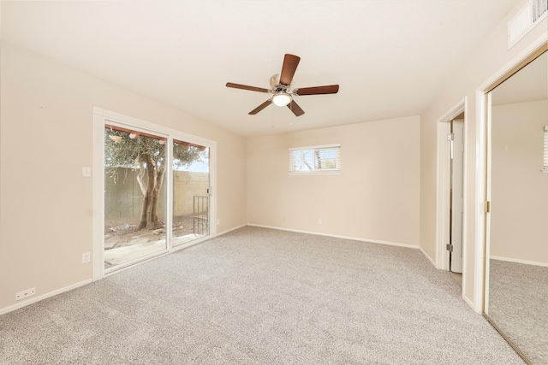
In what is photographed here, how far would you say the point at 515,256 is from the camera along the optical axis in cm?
178

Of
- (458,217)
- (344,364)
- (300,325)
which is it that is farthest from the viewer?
(458,217)

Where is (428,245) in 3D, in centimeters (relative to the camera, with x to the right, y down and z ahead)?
(243, 100, 304)

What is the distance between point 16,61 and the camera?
180 cm

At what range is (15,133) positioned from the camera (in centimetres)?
178

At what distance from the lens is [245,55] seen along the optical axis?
6.23 ft

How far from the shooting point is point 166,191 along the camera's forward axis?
326 centimetres

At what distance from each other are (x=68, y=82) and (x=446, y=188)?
476 centimetres

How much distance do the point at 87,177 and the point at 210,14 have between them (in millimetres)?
2216

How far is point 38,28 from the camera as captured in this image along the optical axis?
5.25 feet

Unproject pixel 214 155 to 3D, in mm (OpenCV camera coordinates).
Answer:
(-1295, -596, 4195)

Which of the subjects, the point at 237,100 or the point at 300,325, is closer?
the point at 300,325

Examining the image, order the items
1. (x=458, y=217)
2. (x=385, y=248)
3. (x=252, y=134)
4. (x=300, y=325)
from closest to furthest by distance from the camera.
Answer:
(x=300, y=325), (x=458, y=217), (x=385, y=248), (x=252, y=134)

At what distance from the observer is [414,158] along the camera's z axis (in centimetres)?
355

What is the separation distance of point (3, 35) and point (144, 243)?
2829 mm

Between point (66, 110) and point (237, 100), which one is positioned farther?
point (237, 100)

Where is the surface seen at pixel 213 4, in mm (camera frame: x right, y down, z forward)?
(-430, -1269, 1374)

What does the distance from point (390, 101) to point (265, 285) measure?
3156 mm

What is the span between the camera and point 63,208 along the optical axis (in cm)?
206

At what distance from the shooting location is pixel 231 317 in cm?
170

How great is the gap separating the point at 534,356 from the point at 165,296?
298 cm

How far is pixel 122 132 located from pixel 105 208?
1075mm

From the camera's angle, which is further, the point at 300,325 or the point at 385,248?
the point at 385,248
